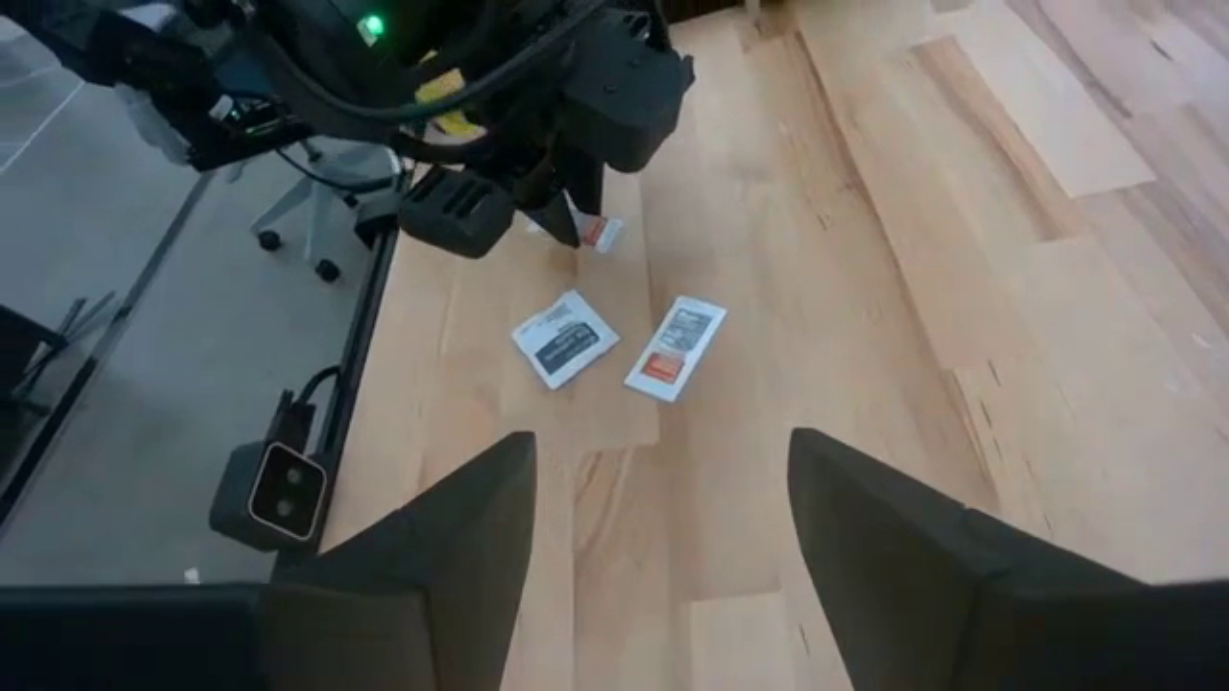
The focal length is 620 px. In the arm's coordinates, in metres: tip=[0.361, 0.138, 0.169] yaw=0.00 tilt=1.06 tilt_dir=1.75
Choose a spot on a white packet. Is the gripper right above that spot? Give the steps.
White packet: at (684, 334)
Spot straight below the gripper: (773, 666)
Offset right in the picture ≈ -0.023 m
Offset up in the picture ≈ 0.170 m
Picture right, in the arm's axes = (cos(yaw), sin(yaw)) = (cos(0.00), sin(0.00)) = (1.000, 0.000)
Picture up, in the arm's axes = (-sin(yaw), cos(yaw)) = (0.000, 1.000)
Move = offset right * picture right + offset up * picture up = -0.023 * (1.000, 0.000) + 0.170 * (0.000, 1.000) = (-0.023, 0.170) m
Target = tip + move = (0.361, 0.138) + (-0.023, 0.170) = (0.338, 0.308) m
Length of the move = sqrt((-0.023)^2 + 0.170^2) = 0.172 m
Lined up (within 0.02 m)? 0.172 >= 0.02, so no
